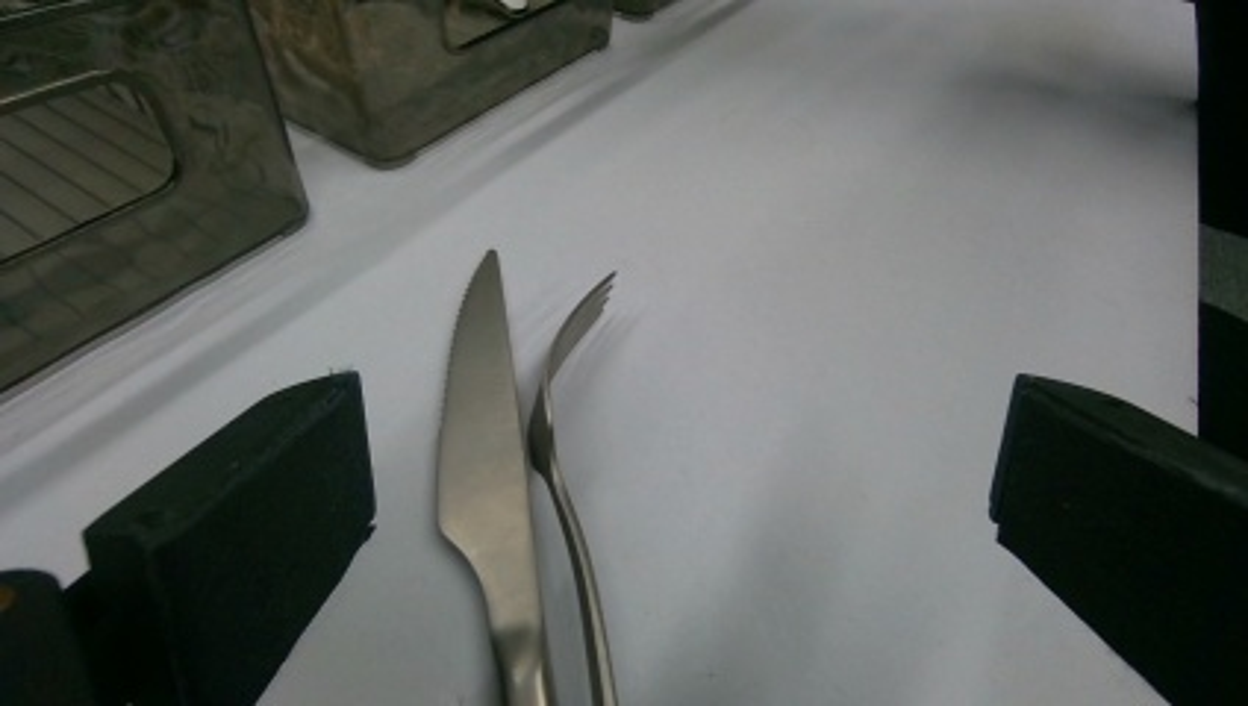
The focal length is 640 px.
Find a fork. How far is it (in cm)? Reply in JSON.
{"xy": [584, 316], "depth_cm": 17.8}
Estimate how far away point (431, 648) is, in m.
0.129
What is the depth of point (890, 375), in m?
0.191
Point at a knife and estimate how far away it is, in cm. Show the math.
Location: (484, 466)
Edges: (438, 487), (529, 477)
Apparent size = sqrt((529 - 438)**2 + (487 - 477)**2) = 92 px
Physical size ~ 2.1 cm
Distance = focal length * physical size / apparent size = 640 * 2.1 / 92 = 14.6 cm
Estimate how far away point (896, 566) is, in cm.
15.1
